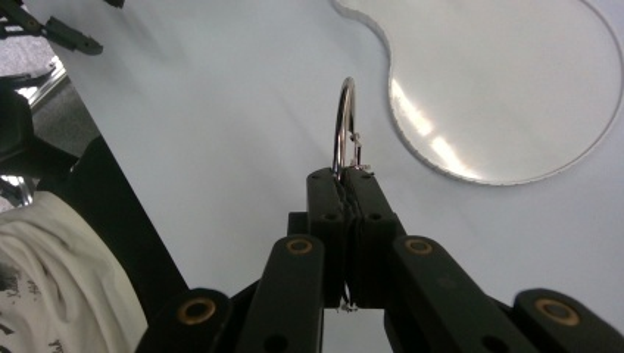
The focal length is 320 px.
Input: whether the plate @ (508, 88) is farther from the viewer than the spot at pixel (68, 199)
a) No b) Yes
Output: a)
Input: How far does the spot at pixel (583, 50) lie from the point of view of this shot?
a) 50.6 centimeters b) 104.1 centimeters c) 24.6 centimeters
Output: c)
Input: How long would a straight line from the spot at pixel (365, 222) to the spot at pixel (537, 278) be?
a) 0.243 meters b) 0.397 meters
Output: a)
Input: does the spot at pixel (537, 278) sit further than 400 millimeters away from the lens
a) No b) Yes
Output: a)
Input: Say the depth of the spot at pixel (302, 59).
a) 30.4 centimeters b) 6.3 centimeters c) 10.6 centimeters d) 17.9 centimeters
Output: a)
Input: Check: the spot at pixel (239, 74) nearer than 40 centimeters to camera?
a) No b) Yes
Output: b)
